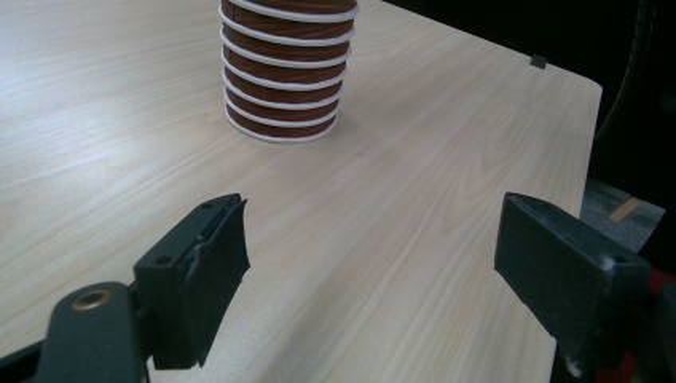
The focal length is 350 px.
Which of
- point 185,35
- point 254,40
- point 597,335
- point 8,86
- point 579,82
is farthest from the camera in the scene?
point 579,82

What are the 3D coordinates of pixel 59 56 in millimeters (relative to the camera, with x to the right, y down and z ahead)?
(-225, -109, 276)

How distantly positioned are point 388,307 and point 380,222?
5.4cm

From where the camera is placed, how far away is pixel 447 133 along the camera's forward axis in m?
0.297

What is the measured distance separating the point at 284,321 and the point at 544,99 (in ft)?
1.270

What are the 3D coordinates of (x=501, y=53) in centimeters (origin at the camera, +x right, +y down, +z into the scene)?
(23.0, -19.5, 48.4)

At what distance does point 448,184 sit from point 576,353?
183 mm

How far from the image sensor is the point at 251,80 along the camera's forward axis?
0.216 m

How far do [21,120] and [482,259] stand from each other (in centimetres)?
29.4

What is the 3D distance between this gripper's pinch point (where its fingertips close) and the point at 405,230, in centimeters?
9.8

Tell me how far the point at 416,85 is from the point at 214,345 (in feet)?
1.005

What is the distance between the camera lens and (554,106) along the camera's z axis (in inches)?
15.10

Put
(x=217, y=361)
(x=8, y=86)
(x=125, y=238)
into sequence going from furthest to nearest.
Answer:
(x=8, y=86), (x=125, y=238), (x=217, y=361)

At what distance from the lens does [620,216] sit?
1.361m

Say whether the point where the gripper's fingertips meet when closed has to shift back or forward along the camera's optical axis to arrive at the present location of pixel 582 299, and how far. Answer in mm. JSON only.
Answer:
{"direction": "back", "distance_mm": 46}

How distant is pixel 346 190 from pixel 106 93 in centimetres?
19.2

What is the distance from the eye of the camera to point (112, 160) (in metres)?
0.205

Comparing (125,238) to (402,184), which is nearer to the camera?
(125,238)

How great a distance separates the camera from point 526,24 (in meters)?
0.968

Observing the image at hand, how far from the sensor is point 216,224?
81 mm

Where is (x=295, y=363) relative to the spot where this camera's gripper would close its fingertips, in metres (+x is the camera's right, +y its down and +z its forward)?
(-0.027, 0.063, 0.028)

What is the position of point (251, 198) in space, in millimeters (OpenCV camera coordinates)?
(-51, 4, 203)

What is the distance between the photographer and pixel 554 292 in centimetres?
7.5

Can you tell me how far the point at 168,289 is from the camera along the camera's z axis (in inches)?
2.53

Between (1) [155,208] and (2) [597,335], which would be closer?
(2) [597,335]

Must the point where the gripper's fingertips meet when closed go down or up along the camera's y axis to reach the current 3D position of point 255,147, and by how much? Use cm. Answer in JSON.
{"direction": "up", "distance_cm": 3.8}

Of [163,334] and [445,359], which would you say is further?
[445,359]
